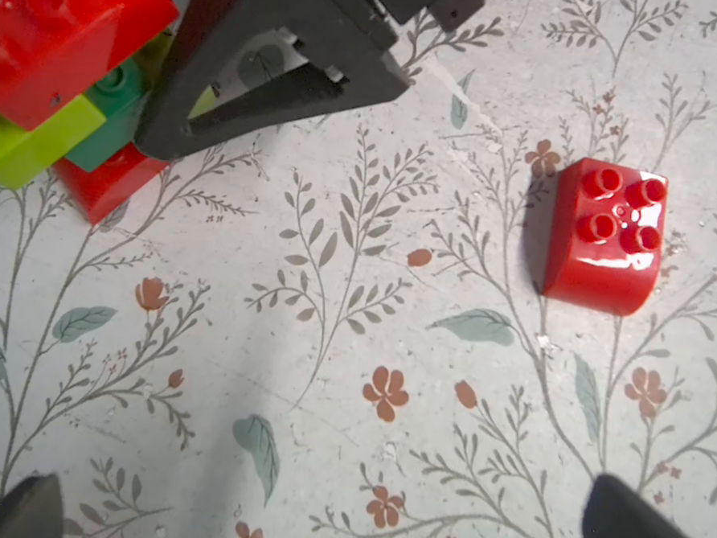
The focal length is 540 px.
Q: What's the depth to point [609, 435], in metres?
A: The camera is 0.214 metres from point [609, 435].
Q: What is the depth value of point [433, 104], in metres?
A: Depth: 0.216 metres.
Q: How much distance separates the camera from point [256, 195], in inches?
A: Around 8.1 inches.
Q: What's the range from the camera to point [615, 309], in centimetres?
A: It's roughly 21.2 centimetres from the lens.
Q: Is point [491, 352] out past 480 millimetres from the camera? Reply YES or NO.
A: NO
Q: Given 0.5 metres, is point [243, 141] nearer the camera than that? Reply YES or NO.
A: YES
